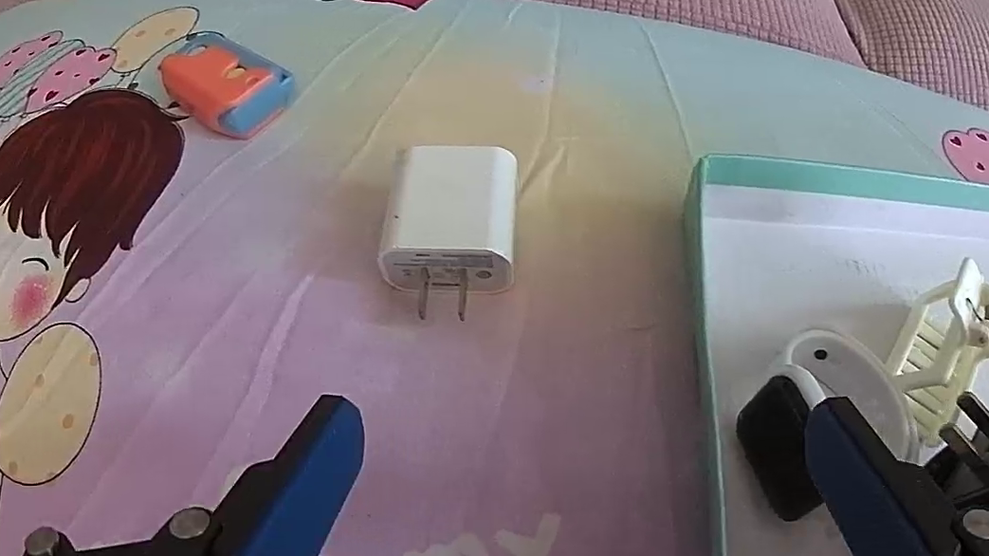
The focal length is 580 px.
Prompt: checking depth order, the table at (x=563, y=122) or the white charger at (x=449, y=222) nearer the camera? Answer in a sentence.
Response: In the comparison between the table at (x=563, y=122) and the white charger at (x=449, y=222), the closer to the camera is the white charger.

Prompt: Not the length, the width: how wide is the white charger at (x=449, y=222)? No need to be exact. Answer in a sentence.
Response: Edge to edge, the white charger at (x=449, y=222) spans 4cm.

